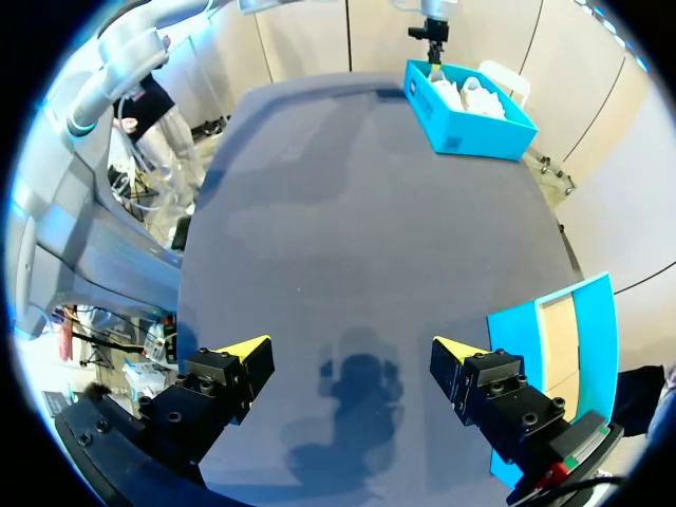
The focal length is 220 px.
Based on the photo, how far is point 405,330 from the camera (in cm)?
35.9

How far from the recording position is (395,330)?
360 mm

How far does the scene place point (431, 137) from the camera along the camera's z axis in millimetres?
503

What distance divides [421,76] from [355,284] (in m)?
0.585

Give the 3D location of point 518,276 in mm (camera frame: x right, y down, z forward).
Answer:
(353, 35, 380)

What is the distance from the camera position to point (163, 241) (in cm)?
133.4

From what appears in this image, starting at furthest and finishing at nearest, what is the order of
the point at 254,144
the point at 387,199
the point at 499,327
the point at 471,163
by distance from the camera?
the point at 254,144, the point at 471,163, the point at 387,199, the point at 499,327

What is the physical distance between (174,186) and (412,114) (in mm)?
1517

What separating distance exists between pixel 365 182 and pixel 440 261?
0.232 metres

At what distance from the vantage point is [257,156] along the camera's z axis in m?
0.519

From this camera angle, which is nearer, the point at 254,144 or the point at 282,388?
the point at 282,388

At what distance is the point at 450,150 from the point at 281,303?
0.534 meters

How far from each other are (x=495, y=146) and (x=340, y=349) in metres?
0.619

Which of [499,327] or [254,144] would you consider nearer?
[499,327]

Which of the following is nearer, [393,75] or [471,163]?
[471,163]

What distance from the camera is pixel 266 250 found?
41.9 cm

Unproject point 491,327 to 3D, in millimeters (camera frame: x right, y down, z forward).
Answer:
(255, 125, 338)

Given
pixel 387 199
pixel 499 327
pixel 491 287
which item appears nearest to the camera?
pixel 499 327

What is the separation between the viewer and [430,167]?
0.481 metres

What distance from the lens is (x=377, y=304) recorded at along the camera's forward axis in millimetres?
376

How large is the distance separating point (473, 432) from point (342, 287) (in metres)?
0.387

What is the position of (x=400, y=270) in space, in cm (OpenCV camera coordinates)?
(8.6, 2.0, 39.6)

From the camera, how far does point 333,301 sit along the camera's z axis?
381mm
